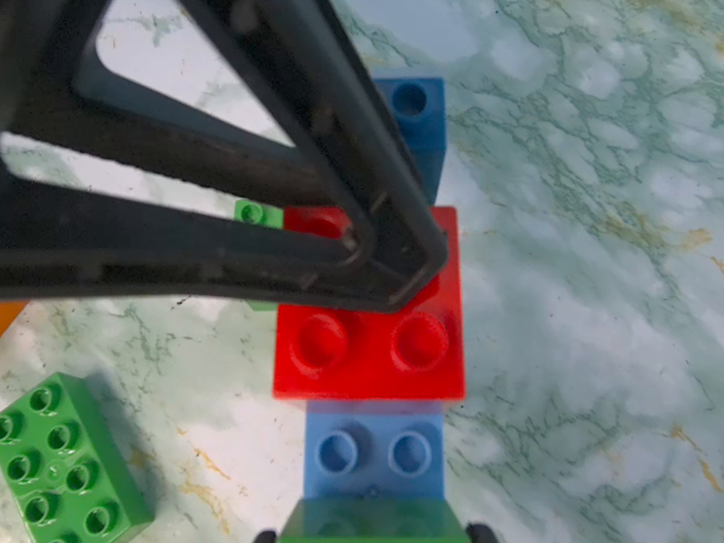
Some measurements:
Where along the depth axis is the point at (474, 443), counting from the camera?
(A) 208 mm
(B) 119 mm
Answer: (A) 208 mm
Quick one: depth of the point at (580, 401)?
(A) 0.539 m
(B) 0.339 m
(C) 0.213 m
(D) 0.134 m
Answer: (C) 0.213 m
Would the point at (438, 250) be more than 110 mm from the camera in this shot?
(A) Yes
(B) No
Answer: (B) No
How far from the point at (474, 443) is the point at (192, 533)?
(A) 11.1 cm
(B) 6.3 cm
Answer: (A) 11.1 cm
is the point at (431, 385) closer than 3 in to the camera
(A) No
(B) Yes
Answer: (A) No
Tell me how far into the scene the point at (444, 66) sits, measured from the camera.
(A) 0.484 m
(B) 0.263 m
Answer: (B) 0.263 m
